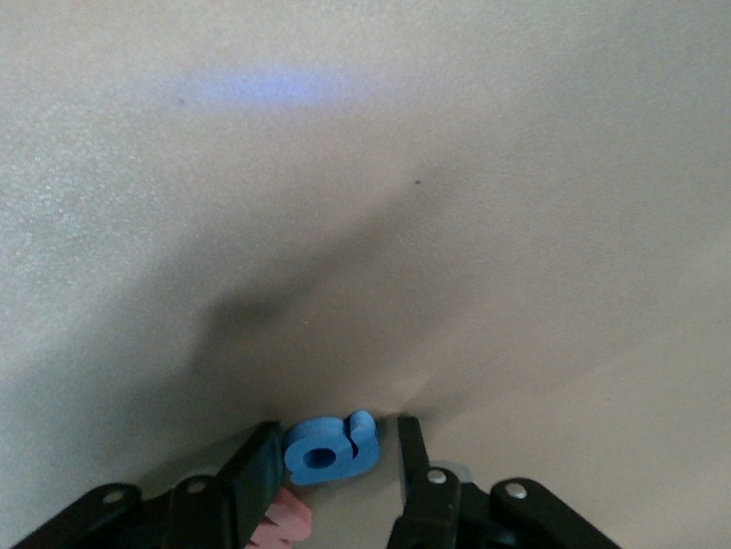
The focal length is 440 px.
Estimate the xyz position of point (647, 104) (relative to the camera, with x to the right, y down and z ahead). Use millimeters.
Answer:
(73, -45, 115)

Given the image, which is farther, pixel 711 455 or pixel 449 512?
pixel 711 455

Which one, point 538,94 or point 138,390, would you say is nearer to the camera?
point 538,94

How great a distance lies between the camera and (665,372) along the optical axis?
16.2 centimetres

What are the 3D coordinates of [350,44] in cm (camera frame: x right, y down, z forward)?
(-0.4, -5.4, 10.1)

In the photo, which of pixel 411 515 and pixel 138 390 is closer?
pixel 411 515

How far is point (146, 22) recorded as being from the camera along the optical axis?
9.5 cm

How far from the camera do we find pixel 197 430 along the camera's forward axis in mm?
149

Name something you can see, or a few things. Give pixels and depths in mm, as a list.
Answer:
- pink letter (287, 520): 164 mm
- blue letter (328, 450): 157 mm

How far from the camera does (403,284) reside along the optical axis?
0.132m

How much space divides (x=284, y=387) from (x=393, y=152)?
3.23 inches

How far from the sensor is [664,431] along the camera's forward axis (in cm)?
17.7

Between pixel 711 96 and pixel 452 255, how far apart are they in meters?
0.079

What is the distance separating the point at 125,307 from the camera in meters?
0.125

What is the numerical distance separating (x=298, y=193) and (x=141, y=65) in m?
0.045

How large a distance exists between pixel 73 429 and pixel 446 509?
12.2 centimetres

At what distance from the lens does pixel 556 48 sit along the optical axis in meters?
0.107

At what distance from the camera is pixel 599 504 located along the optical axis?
0.195 metres
